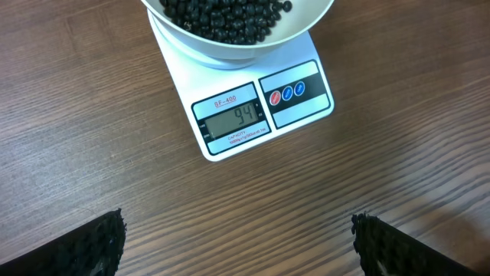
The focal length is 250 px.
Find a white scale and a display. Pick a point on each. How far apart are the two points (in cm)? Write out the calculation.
White scale: at (250, 103), depth ≈ 25.3 cm
Display: at (239, 117), depth ≈ 25.1 cm
Difference across the image ≈ 1.9 cm
Depth difference = 25.3 - 25.1 = 0.2 cm
Straight-line distance = sqrt(difference across the image^2 + depth difference^2) = sqrt(1.9^2 + 0.2^2) = 1.9 cm
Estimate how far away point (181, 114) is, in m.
0.261
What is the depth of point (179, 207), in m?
0.255
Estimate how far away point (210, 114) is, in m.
0.245
